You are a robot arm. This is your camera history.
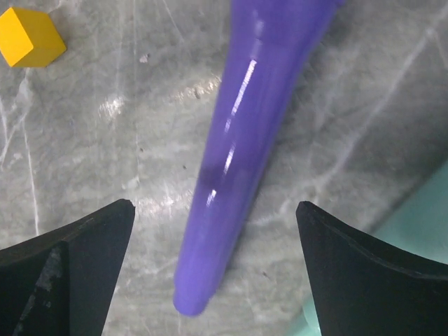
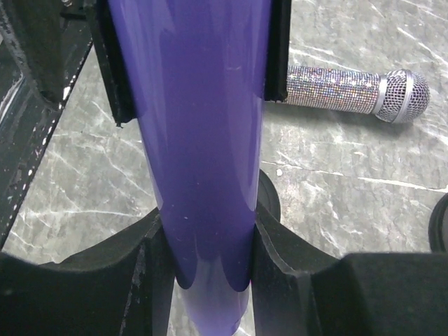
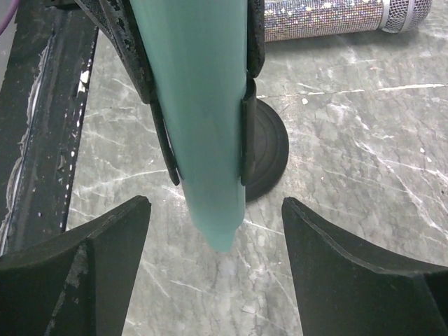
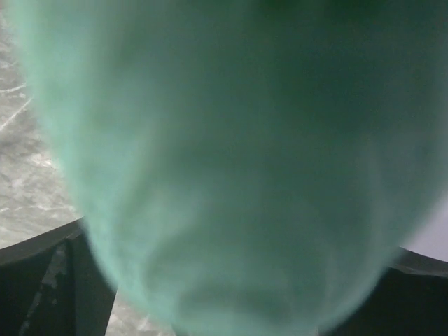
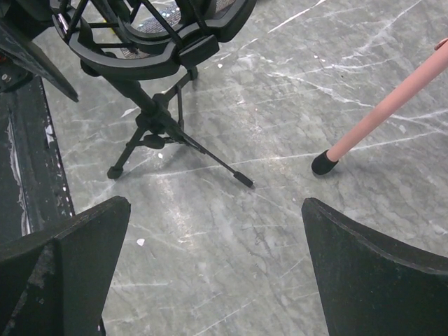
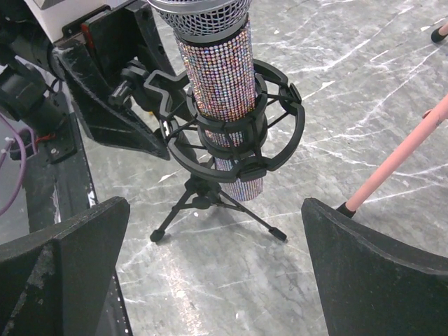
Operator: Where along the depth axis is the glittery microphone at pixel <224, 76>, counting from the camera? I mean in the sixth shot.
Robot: The depth of the glittery microphone at pixel <224, 76> is 6.1 inches.
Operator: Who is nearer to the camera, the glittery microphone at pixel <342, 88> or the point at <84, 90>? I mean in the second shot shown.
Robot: In the comparison between the glittery microphone at pixel <342, 88> and the point at <84, 90>, the closer to the camera is the glittery microphone at pixel <342, 88>.
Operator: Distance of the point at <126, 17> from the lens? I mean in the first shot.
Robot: The scene depth at the point at <126, 17> is 7.0 inches.
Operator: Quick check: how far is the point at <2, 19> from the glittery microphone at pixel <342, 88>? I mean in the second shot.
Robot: Taking depth into account, the point at <2, 19> and the glittery microphone at pixel <342, 88> are 10.3 inches apart.
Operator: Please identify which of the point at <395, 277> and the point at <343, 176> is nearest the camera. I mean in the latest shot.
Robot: In the comparison between the point at <395, 277> and the point at <343, 176>, the closer to the camera is the point at <395, 277>.
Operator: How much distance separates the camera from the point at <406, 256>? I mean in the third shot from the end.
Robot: The estimated depth of the point at <406, 256> from the camera is 3.3 inches.
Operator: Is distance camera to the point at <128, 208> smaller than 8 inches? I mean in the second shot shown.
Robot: no
